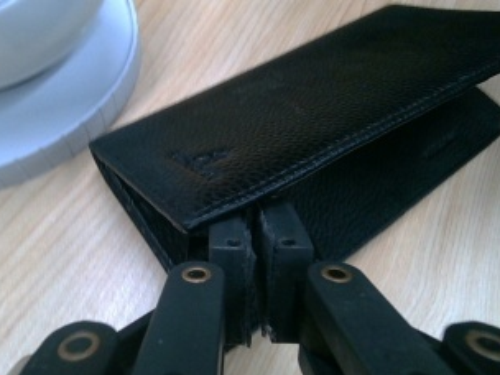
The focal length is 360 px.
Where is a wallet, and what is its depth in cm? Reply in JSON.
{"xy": [336, 132], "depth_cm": 9.8}
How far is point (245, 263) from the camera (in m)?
0.078
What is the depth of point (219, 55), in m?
0.194
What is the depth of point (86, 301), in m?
0.132
